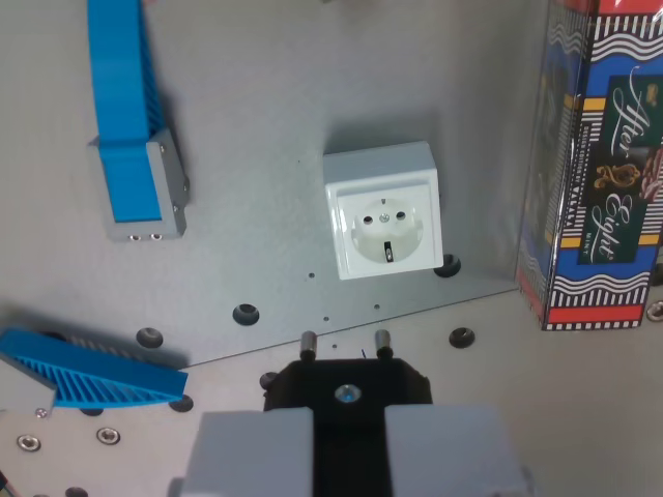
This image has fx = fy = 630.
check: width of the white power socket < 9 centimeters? Yes.
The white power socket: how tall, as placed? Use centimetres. 4.9
